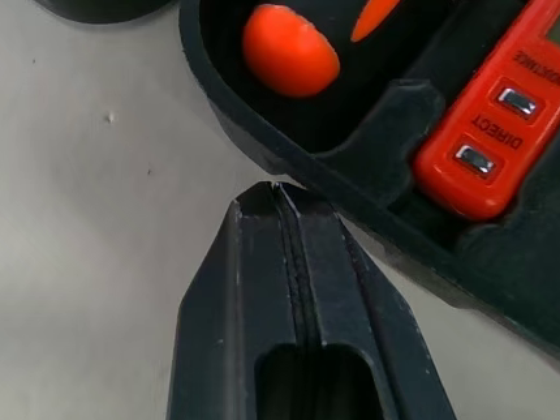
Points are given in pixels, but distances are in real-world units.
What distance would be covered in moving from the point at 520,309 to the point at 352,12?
0.205ft

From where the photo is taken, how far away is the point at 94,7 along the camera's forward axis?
0.12m

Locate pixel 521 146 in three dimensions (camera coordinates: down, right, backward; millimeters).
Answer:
(-12, 46, -103)

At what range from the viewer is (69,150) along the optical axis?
117mm

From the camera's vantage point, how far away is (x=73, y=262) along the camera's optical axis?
11.0 cm

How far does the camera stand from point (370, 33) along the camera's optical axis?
106 millimetres

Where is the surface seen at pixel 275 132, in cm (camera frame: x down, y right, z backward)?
(-1.4, -0.1, -9.2)

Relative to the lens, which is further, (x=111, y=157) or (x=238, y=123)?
(x=111, y=157)

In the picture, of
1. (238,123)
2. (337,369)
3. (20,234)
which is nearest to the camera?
(337,369)

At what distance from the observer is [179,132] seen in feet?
0.38

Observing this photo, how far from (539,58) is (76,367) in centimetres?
11.3

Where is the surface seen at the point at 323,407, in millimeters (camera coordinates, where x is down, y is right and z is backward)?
(23, 5, -64)

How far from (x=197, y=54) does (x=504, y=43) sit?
0.204 ft

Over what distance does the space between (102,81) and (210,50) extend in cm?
3.2

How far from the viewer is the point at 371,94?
0.375ft

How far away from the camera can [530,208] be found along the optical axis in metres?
0.10

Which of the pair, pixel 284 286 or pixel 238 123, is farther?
pixel 238 123

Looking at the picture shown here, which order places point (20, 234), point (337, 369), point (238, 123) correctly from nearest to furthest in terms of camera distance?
point (337, 369), point (238, 123), point (20, 234)

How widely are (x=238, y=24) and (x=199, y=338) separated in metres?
0.08

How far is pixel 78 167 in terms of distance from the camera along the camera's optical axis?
4.57 inches

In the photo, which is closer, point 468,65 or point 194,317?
point 194,317

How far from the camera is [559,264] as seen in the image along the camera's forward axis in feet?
0.33

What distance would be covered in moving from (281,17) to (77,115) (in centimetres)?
5.5
